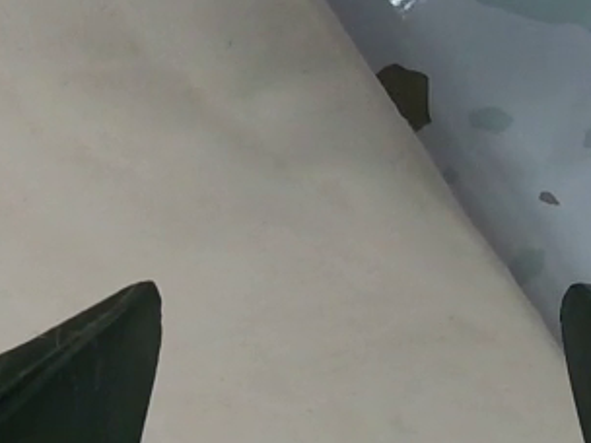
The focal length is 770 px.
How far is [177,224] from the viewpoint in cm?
20.3

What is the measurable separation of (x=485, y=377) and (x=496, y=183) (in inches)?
2.79

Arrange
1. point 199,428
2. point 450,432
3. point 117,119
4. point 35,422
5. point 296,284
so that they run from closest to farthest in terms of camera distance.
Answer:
point 35,422, point 117,119, point 296,284, point 450,432, point 199,428

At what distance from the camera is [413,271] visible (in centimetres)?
19.3

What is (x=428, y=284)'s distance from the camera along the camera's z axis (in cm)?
19.5

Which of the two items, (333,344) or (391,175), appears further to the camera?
(333,344)

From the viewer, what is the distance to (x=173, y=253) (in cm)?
21.2

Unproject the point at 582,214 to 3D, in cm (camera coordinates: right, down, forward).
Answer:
(6.7, -0.2, 17.3)

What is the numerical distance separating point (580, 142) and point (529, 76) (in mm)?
20

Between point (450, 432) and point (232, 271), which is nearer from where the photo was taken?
point (232, 271)

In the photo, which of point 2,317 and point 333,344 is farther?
point 2,317

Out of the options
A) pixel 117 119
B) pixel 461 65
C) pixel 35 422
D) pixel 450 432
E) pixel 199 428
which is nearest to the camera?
pixel 35 422

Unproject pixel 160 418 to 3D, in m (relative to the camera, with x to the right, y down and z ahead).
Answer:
(-0.047, 0.070, 0.278)

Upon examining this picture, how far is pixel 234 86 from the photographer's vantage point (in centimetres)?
16.6

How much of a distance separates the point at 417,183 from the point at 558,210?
0.034m

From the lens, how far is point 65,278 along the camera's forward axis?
0.760 feet

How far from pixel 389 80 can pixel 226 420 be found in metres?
0.153

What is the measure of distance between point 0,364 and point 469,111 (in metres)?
0.103

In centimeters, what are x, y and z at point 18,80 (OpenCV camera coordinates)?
(-6.3, -3.2, 18.1)

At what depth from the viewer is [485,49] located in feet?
0.489

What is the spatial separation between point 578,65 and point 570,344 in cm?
5.5

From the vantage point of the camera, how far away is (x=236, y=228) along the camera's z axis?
0.651ft

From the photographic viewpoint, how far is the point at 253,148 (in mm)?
177
